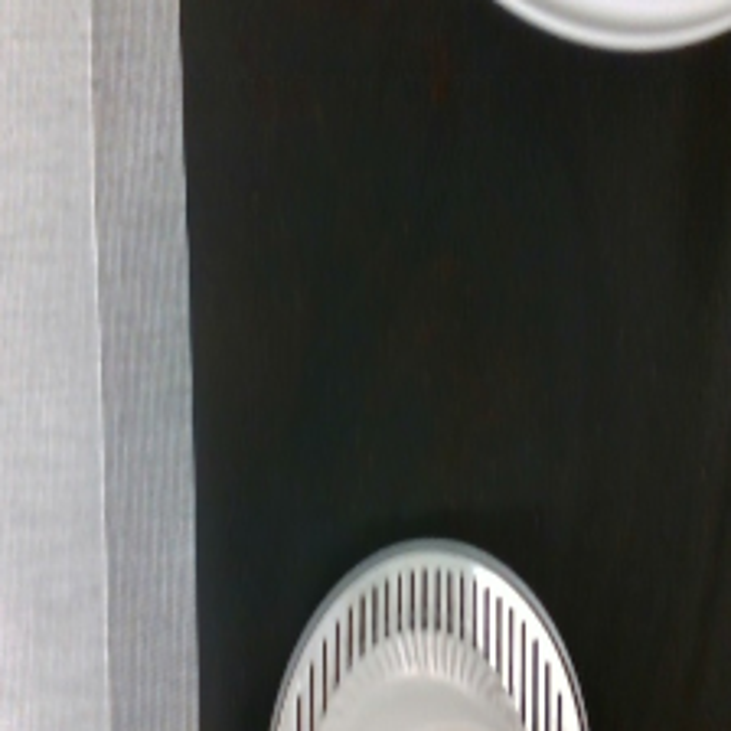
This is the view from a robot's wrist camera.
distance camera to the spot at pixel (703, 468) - 399 millimeters
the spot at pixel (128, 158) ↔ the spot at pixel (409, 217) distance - 135 millimeters
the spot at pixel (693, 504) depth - 399 millimeters
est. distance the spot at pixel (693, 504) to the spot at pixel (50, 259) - 320 millimeters
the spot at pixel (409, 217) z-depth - 390 millimeters
